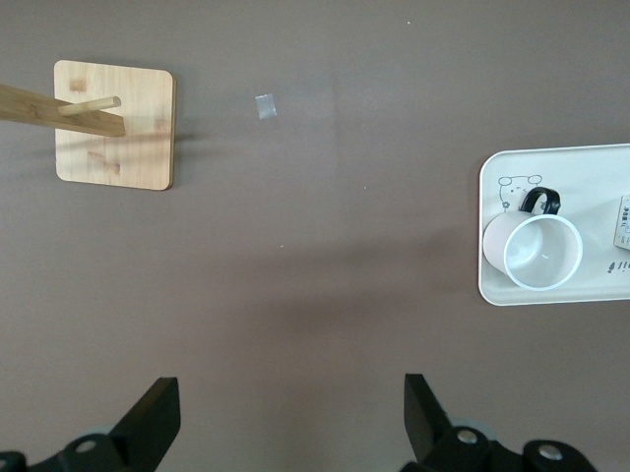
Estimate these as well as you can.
Question: Still short of the black handle after the jaws advance 400 mm straight ahead? Reply YES or NO.
Answer: NO

Question: Looking at the image, is the black handle situated on the gripper's left or right?
Answer: I'm going with right.

Question: Is the black handle higher or lower than the gripper's aim point in the wrist camera, and by what distance? Measure in millimeters.
Answer: Offset is 78 mm up.

